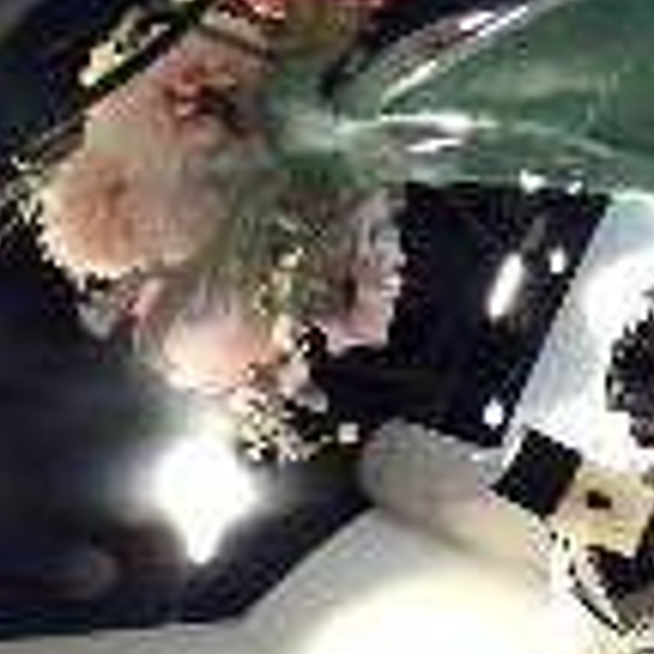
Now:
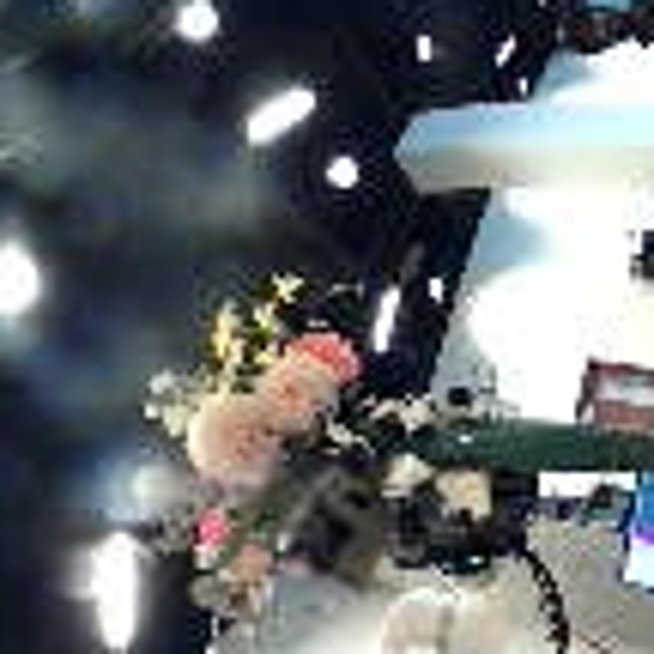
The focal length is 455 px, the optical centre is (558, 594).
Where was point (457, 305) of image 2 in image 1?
[569, 279]
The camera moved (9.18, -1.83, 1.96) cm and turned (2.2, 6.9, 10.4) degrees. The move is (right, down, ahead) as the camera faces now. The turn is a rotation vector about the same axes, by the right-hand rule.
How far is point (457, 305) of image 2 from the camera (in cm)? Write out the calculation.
In image 1: (569, 279)
Lens distortion: too large to triangulate
Depth ≈ 417.5 cm
